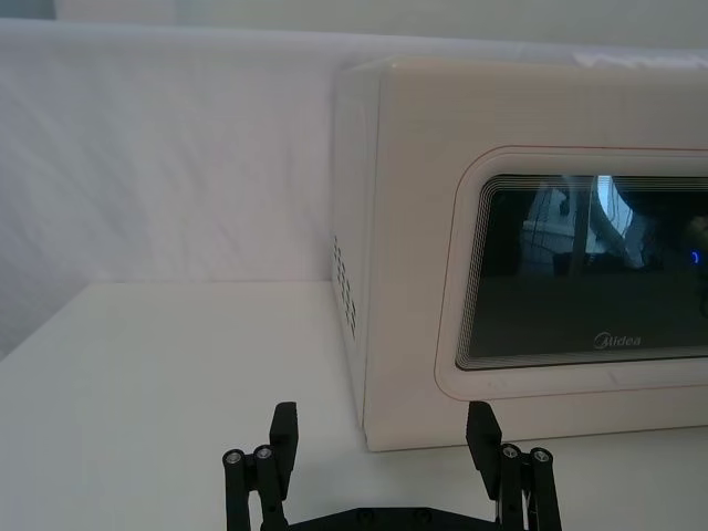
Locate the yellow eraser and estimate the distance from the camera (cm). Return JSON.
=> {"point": null, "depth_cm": null}
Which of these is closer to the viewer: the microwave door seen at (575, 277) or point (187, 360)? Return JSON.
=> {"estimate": "microwave door seen at (575, 277)"}
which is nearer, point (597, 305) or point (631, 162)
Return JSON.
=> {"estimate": "point (631, 162)"}
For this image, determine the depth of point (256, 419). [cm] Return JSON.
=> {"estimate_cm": 35.3}
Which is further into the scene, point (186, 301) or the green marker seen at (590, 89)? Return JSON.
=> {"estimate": null}
